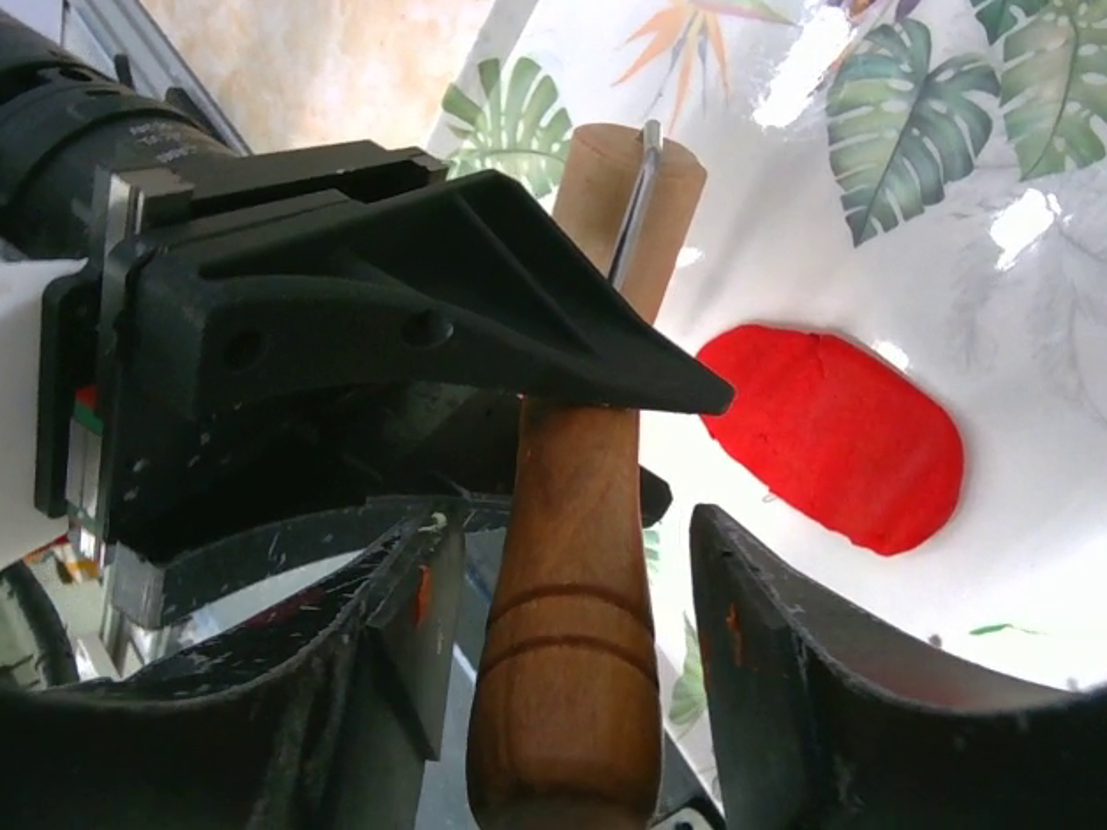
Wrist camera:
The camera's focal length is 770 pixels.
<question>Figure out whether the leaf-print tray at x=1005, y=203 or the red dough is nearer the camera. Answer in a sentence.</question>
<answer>The nearer one is the leaf-print tray.</answer>
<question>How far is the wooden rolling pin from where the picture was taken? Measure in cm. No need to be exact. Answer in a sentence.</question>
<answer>That's 11 cm.</answer>
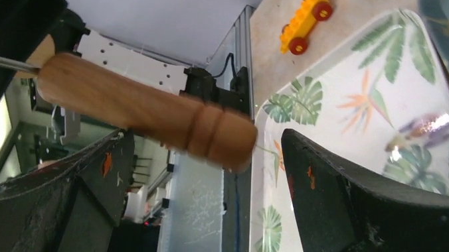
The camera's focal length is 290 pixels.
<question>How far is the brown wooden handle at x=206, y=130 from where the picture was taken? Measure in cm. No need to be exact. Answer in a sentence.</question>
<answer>That's 14 cm.</answer>
